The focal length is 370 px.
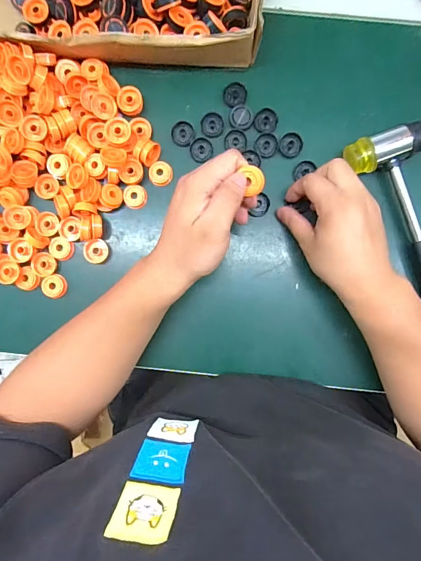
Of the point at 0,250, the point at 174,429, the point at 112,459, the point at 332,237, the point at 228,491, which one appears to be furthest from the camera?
the point at 0,250

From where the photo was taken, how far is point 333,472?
0.26 metres

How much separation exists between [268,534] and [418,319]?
0.748ft

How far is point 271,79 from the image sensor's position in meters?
0.41

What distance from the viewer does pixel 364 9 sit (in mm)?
410

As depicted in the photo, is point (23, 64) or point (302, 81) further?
point (302, 81)

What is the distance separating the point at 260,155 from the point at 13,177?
0.854ft

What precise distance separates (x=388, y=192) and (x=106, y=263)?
1.018ft

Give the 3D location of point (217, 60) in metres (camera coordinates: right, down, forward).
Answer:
(0.008, -0.232, 0.394)

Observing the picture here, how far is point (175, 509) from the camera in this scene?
226mm

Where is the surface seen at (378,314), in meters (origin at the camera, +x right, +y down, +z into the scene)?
(0.150, 0.031, 0.335)

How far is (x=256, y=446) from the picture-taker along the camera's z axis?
0.30 metres

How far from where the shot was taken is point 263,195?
39.8 centimetres

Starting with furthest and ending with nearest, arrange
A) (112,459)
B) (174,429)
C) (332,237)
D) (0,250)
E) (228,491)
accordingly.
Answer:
(0,250) → (332,237) → (174,429) → (112,459) → (228,491)

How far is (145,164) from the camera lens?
1.288 feet

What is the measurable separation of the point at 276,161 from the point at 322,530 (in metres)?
0.33

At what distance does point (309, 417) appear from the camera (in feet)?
1.09

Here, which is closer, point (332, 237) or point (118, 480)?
point (118, 480)

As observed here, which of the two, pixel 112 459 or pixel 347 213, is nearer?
pixel 112 459

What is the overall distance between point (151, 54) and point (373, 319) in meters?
0.34

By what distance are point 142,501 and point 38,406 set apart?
0.15 meters

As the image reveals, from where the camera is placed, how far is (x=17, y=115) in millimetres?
377

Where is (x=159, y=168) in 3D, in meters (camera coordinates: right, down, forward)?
(-0.054, -0.119, 0.398)
